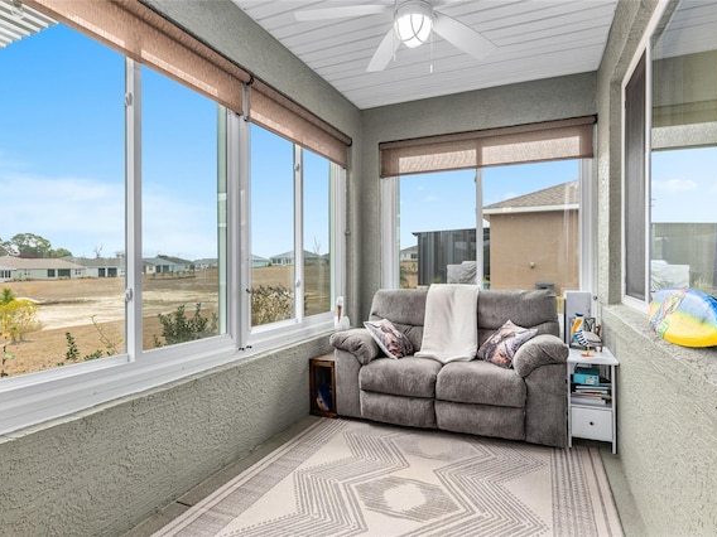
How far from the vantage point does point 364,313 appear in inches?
171

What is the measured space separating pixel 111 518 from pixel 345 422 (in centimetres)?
167

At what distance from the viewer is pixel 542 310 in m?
3.27

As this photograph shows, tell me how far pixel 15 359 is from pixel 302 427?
6.19 feet

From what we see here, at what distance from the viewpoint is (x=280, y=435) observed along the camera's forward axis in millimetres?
2922

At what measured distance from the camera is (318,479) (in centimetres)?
232

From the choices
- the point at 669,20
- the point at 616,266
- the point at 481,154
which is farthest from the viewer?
the point at 481,154

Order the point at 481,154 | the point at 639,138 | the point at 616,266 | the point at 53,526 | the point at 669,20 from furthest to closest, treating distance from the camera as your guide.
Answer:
1. the point at 481,154
2. the point at 616,266
3. the point at 639,138
4. the point at 669,20
5. the point at 53,526

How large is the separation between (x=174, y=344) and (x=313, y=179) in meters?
1.97

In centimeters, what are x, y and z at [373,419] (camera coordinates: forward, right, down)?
(306, 11, 109)

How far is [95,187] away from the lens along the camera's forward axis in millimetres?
1902

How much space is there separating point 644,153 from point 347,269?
2558 mm

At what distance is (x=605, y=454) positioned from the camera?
2.60 metres

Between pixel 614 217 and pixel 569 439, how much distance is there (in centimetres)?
153

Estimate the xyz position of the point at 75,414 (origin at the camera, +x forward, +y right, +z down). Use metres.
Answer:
(1.69, -1.13, 0.58)

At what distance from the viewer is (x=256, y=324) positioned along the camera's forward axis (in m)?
2.98

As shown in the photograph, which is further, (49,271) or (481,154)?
(481,154)

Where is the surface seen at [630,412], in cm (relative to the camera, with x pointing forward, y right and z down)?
(219, 141, 75)

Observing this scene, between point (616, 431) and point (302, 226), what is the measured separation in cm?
263

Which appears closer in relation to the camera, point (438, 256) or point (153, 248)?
point (153, 248)

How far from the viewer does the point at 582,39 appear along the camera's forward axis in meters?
3.01

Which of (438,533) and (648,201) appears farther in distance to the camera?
(648,201)

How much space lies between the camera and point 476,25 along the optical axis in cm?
280
